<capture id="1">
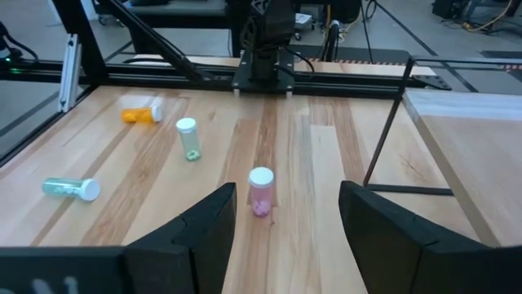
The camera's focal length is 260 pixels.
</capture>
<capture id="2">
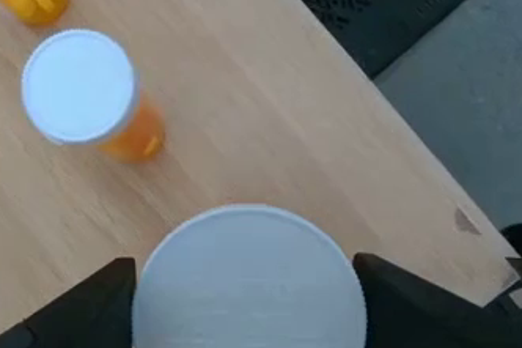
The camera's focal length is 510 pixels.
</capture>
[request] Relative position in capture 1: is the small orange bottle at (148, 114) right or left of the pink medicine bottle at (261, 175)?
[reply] Left
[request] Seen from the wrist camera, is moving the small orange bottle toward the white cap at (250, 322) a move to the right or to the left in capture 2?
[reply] Right
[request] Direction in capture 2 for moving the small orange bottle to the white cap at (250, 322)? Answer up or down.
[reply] Down
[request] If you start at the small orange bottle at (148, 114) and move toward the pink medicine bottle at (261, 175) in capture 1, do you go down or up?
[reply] Down
